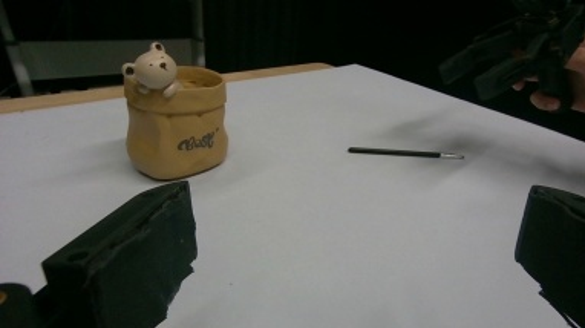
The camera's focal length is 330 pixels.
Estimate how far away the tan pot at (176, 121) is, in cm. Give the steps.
Physical size ≈ 7.3 cm
Edges: (127, 113), (223, 107)
Size in pixels = √((223 − 127)² + (113 − 107)²) = 96 px
Depth = focal length × physical size / size in pixels = 330 × 7.3 / 96 = 25.1 cm
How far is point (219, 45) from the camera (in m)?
2.126
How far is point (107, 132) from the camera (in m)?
0.329
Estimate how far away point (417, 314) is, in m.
0.200
